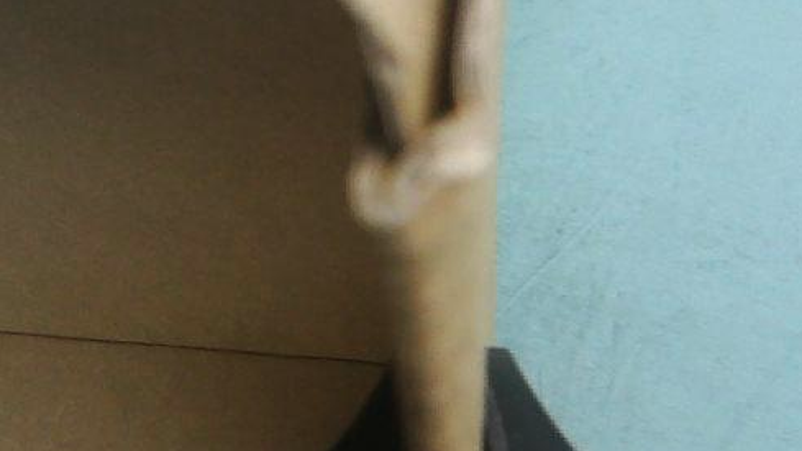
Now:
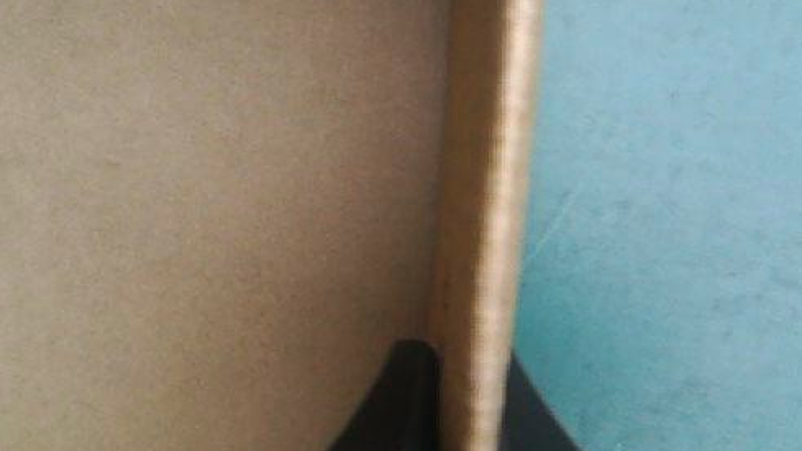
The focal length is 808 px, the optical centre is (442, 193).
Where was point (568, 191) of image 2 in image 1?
[620, 222]
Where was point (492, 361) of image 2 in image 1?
moved
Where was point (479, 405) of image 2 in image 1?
moved
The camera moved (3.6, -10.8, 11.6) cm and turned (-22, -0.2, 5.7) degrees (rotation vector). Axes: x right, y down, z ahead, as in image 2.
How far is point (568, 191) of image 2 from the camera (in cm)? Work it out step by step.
Match in image 1: (620, 222)
Lens distortion: small
Corrected for the turn = (620, 222) rotated by (22, 0.2, -5.7) degrees = (621, -120)
Disparity in y = -120 - 191 = -311 px
Pixels from centre = -120 - 193 = -313 px
Depth = (focal length · move down - pixels from centre · move ahead) / disparity = (808 · (-10.8) - (-313) · 11.6) / (-311) = (-8726.4 - (-3630.8)) / (-311) = -5095.6 / (-311) = 16.4 cm
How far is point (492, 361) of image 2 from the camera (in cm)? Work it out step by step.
Match in image 1: it moved, so can't triangulate
Depth by eye ≈ 8.4 cm
